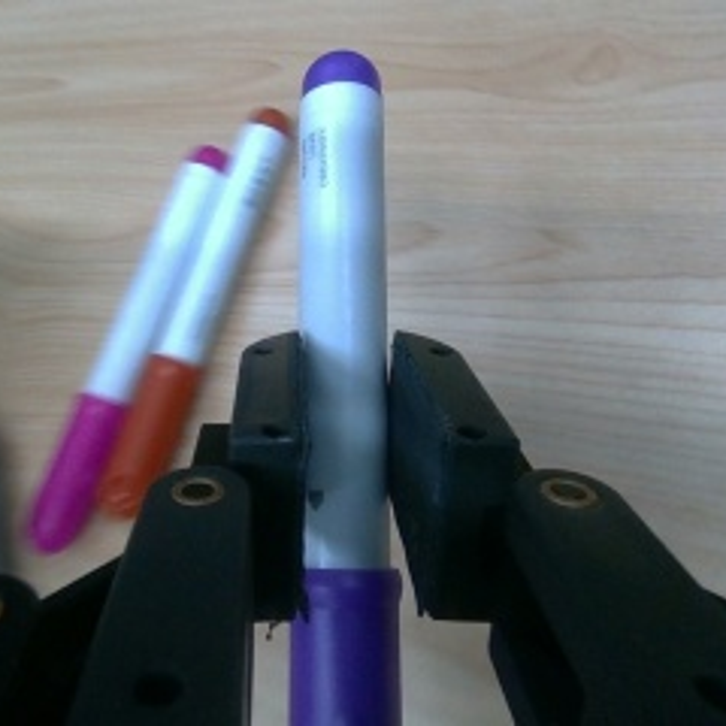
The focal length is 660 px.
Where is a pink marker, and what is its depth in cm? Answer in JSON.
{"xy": [65, 497], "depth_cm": 18.7}
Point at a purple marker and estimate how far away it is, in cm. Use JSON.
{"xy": [346, 673], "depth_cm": 8.7}
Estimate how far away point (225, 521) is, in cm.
6.8
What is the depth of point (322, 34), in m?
0.230
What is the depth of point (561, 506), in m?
0.070
